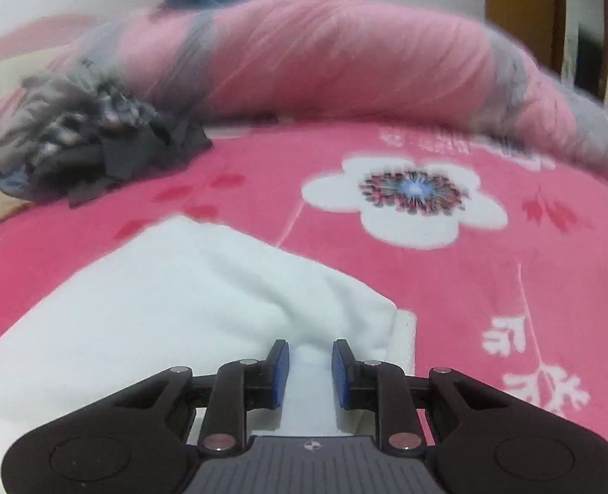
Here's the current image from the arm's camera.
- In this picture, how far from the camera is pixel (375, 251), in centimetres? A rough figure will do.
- approximately 26 cm
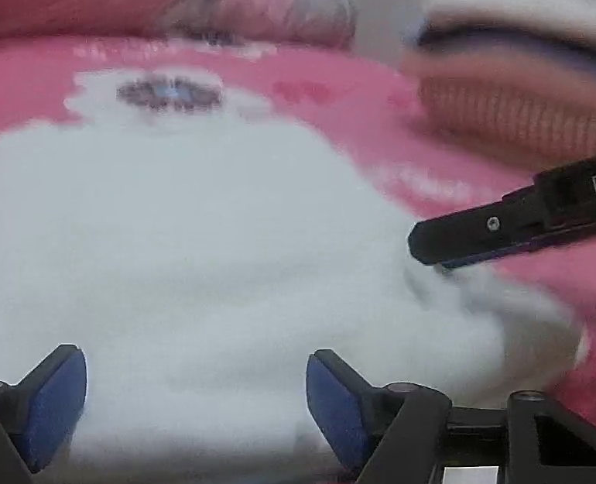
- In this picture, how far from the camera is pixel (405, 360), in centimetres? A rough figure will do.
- approximately 17 cm
